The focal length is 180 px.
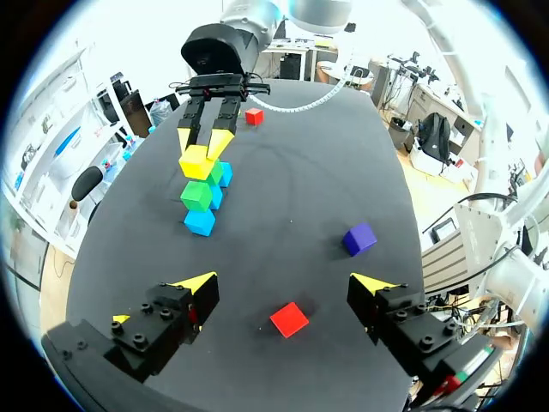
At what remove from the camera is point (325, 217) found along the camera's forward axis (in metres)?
0.262

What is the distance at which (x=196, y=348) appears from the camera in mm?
156

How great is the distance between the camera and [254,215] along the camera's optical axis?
0.264 metres

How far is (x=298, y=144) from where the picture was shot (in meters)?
0.354

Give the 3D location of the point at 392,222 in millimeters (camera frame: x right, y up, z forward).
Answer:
(180, -21, 258)

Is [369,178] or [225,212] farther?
[369,178]

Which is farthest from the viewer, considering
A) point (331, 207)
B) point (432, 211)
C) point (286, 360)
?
point (432, 211)

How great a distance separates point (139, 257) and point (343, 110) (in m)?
0.606

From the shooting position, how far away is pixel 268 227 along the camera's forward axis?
25.3 cm

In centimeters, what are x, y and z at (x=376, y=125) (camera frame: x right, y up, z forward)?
(26.4, 23.9, 42.3)

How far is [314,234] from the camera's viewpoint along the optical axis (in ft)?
0.813

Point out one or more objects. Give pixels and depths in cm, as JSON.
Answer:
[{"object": "yellow cube", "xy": [196, 162], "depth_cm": 18.1}]

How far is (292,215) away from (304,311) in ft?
0.446

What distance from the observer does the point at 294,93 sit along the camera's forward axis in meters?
0.513

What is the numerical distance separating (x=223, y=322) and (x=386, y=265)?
23.2 cm

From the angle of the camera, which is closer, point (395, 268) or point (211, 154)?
point (211, 154)

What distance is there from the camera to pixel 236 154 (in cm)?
33.7

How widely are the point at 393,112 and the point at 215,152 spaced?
2.902 meters
